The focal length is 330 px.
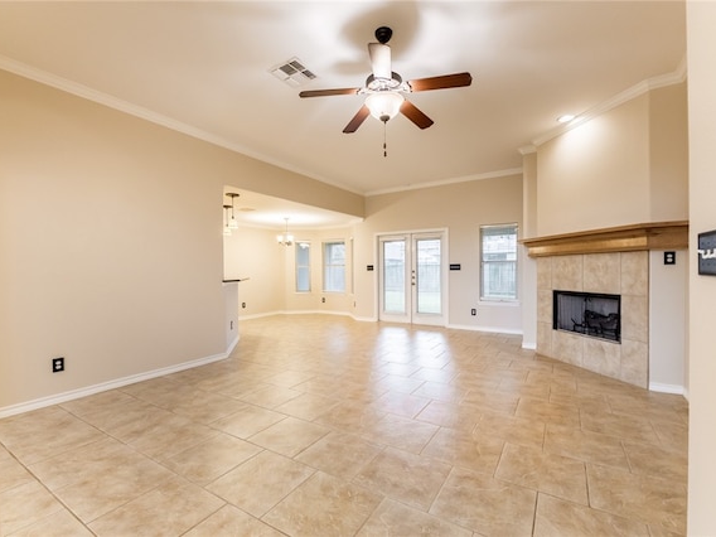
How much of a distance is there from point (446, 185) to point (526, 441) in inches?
202

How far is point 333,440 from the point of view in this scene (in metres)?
2.34

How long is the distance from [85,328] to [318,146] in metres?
3.39

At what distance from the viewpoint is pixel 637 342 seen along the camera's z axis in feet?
10.9

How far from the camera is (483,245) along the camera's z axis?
6227mm

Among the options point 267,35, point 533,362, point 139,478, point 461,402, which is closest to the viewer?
point 139,478

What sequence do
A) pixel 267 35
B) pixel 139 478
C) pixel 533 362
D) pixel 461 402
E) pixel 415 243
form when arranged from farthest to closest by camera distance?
pixel 415 243
pixel 533 362
pixel 461 402
pixel 267 35
pixel 139 478

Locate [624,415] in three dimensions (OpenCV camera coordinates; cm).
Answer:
(217, 119, 266)

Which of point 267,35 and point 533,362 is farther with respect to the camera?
point 533,362

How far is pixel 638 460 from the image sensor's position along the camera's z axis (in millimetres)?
2047

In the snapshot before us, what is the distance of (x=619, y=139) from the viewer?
11.3ft

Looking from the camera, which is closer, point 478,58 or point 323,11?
point 323,11

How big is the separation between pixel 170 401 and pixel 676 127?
5.35 metres

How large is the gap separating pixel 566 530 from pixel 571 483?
1.31 feet

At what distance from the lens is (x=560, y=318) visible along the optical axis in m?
4.32

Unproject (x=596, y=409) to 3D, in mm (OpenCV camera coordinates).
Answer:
(2033, 1194, 2788)

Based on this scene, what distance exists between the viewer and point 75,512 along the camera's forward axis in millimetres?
1669

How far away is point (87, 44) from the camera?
2.52 m

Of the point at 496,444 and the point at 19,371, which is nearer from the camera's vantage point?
the point at 496,444

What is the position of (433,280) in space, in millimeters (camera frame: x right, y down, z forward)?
(1580, 249, 6899)

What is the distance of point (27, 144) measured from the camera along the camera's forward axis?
112 inches

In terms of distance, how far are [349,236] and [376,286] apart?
180cm

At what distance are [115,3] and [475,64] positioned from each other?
2.65 m
